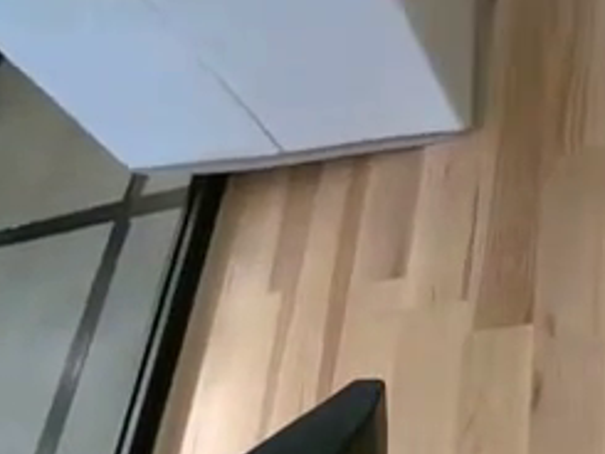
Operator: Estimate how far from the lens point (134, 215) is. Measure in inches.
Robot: 96.0
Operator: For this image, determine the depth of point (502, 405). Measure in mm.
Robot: 425
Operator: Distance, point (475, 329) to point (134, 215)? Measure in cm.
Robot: 205.6
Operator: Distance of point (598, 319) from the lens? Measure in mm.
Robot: 417
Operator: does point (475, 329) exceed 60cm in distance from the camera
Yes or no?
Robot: no
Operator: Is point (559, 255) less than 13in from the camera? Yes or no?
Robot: no
